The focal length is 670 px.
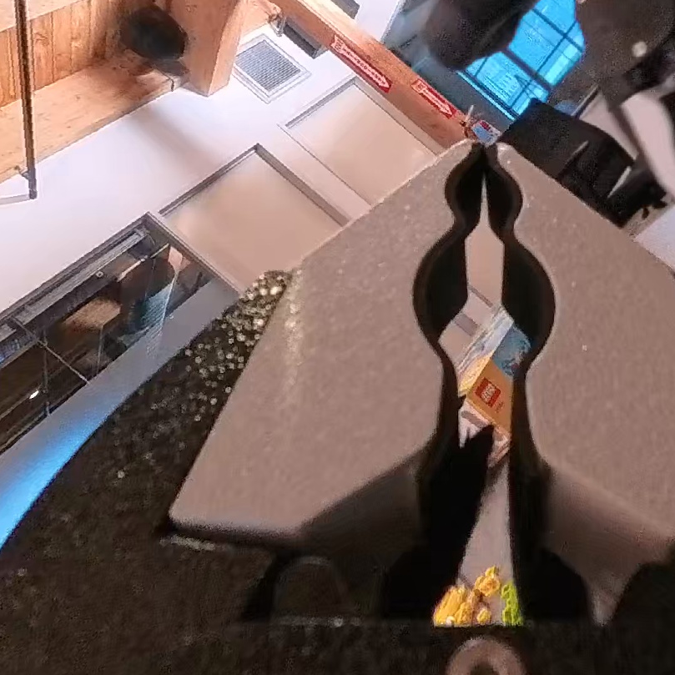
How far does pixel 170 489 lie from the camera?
7.6 centimetres

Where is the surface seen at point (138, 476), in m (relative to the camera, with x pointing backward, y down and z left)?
(-0.078, 0.013, 0.019)

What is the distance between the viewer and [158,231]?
451.3 centimetres

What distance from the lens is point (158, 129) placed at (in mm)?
4757

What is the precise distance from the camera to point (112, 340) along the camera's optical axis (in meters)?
4.27

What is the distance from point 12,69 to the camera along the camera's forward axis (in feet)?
13.71

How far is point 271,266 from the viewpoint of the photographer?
465.9 centimetres

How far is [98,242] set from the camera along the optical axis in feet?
14.29

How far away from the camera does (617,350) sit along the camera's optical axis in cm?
7.9

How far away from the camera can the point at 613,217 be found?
249.8 cm

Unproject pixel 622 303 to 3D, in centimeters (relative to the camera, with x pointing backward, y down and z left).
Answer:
(-8.5, -0.5, -3.9)
